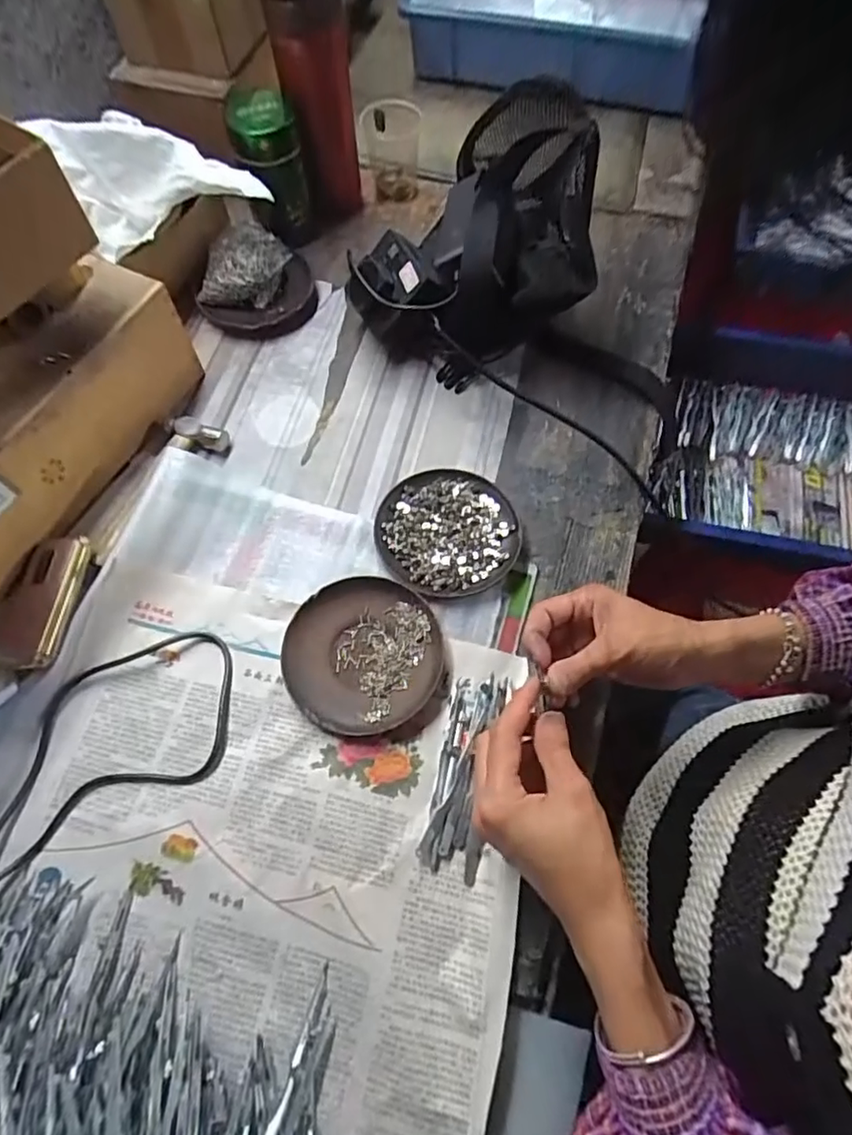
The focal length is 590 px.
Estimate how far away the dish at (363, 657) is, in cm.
44.2
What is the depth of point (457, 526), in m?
0.479
